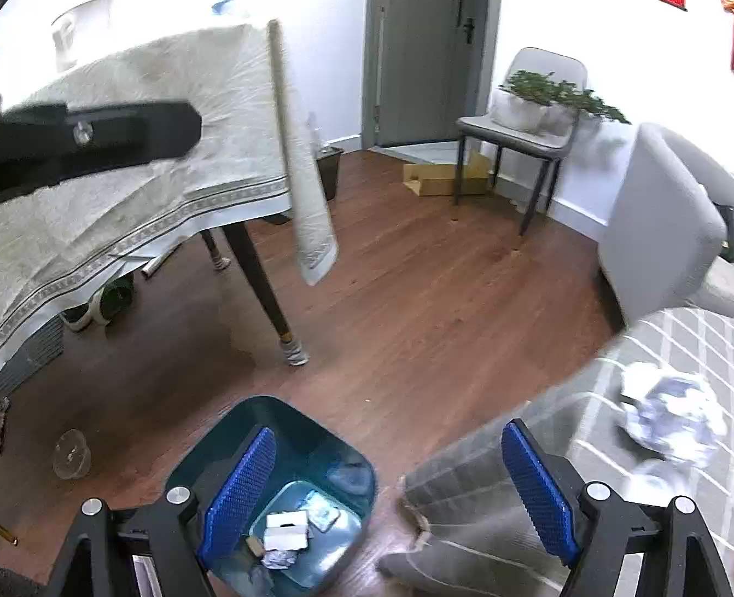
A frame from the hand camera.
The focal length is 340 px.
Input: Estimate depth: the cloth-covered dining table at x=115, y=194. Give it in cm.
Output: In this image, the depth of the cloth-covered dining table at x=115, y=194 is roughly 30.2 cm.
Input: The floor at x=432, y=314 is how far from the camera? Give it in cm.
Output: Measured from the camera, the floor at x=432, y=314 is 93.8 cm away.
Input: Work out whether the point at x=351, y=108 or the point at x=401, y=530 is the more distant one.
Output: Of the pair the point at x=351, y=108 and the point at x=401, y=530, the one farther out is the point at x=351, y=108.
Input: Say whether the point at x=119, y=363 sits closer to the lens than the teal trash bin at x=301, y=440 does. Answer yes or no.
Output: no
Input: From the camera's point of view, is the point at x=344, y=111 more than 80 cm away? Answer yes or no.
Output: yes
